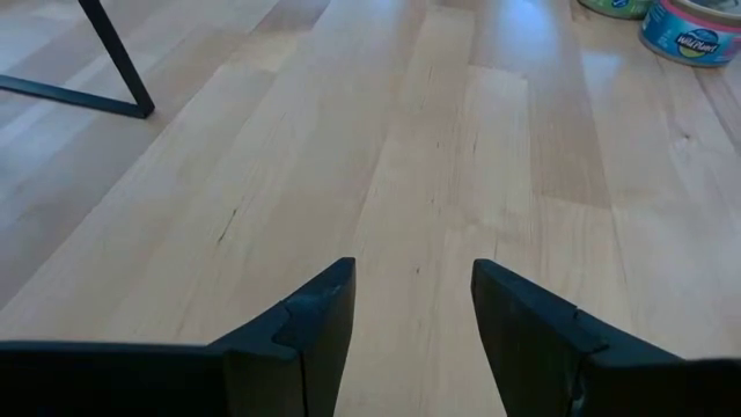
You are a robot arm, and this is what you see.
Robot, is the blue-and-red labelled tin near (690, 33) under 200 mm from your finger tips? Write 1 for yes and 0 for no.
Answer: 0
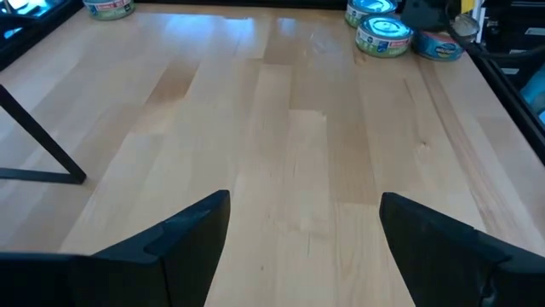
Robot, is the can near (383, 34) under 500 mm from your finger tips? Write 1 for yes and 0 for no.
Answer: 1
